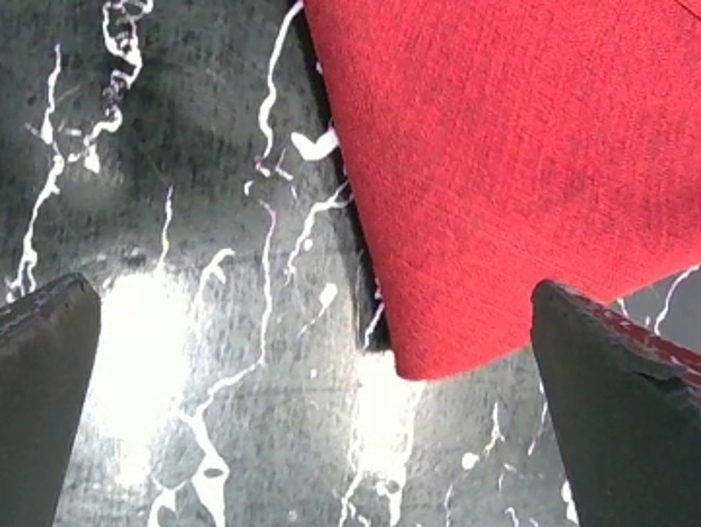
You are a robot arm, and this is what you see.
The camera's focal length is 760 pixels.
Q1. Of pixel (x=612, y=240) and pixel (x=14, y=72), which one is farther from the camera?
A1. pixel (x=612, y=240)

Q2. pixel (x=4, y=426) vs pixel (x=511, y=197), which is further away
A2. pixel (x=511, y=197)

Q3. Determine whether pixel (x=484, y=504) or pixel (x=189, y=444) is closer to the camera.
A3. pixel (x=189, y=444)

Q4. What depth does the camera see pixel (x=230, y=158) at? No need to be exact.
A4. 22 cm

